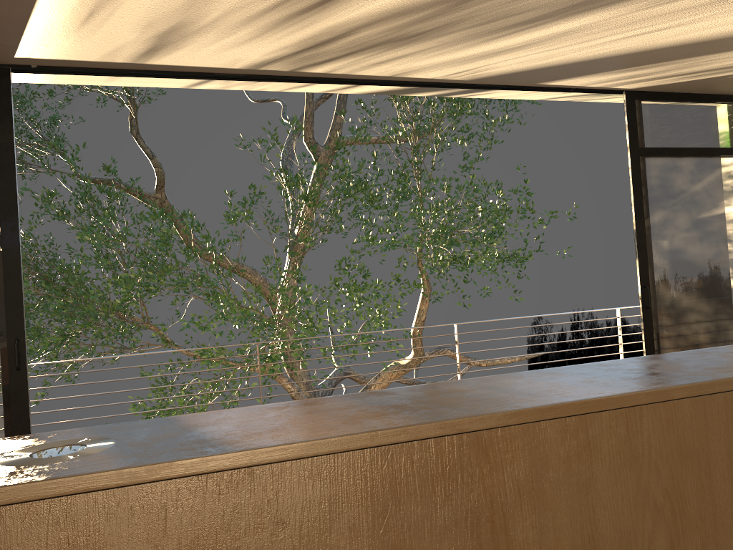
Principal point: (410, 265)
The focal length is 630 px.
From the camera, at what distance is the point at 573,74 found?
4.03 metres

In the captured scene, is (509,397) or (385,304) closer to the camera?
(509,397)

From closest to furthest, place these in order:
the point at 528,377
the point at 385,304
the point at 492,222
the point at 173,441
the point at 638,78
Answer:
the point at 173,441 < the point at 528,377 < the point at 638,78 < the point at 492,222 < the point at 385,304

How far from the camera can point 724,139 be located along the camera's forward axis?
5.06m

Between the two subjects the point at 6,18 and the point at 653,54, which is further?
the point at 653,54

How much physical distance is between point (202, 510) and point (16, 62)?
3531 mm

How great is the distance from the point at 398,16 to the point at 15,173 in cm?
232

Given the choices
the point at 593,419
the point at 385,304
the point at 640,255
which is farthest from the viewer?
the point at 385,304

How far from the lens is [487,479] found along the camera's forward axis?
89cm

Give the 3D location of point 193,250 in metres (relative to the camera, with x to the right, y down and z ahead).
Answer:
(-2.68, -0.19, 7.80)

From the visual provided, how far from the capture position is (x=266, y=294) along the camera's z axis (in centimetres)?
1284

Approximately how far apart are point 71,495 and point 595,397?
0.71 m

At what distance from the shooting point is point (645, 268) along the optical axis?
475 centimetres

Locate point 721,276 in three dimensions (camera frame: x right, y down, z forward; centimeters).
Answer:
(246, 8, 499)

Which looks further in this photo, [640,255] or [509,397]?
[640,255]

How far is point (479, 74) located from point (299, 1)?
1.83m

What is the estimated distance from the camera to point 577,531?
3.05 feet

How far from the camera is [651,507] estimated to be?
3.19 feet

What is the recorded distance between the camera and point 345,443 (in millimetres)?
823

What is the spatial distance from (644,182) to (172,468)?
462cm

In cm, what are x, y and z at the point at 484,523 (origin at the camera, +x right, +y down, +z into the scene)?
(10, 36, 88)

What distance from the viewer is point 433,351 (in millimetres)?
12385

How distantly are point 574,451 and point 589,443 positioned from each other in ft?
0.09
